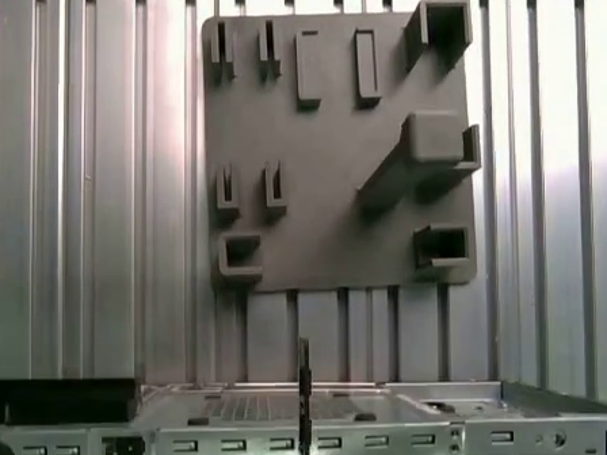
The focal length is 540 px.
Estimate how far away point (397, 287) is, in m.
0.424
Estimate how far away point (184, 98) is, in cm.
42.1
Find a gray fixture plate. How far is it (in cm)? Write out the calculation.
Location: (321, 245)
Edge pixels: (334, 15), (343, 286)
Span in the image = √((343 − 334)² + (286 − 15)²) = 271 px
True span ≈ 21.4 cm
Distance = focal length × true span ÷ span in the image = 540 × 21.4 ÷ 271 = 42.6 cm
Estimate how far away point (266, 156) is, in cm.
41.6
